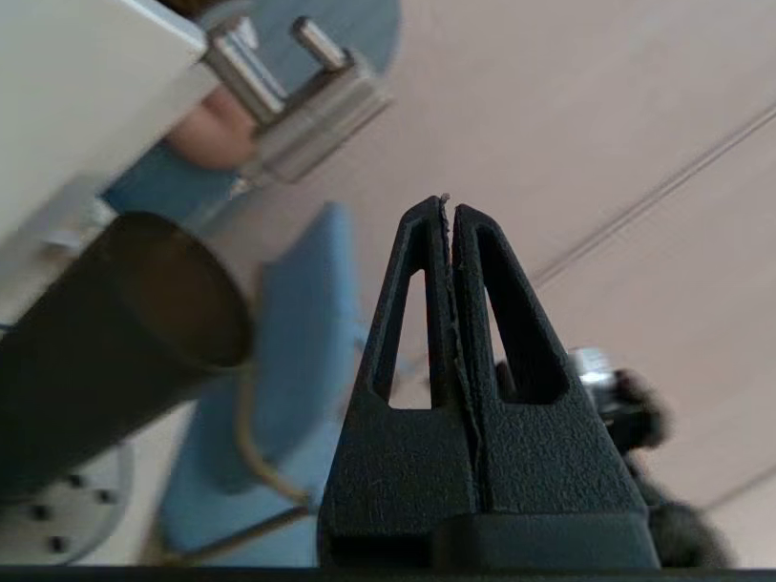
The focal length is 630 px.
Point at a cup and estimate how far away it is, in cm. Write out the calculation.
Location: (89, 354)
Opposite edges: (21, 318), (135, 432)
Size in pixels = sqrt((135 - 21)^2 + (432 - 318)^2) = 161 px
Physical size ≈ 6.5 cm
Distance from the camera = focal length * physical size / size in pixels = 630 * 6.5 / 161 = 25.4 cm
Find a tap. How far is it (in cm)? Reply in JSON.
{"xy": [307, 111], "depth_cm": 22.2}
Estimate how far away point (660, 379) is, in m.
1.105
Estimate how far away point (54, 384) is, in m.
0.237
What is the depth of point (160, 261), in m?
0.271
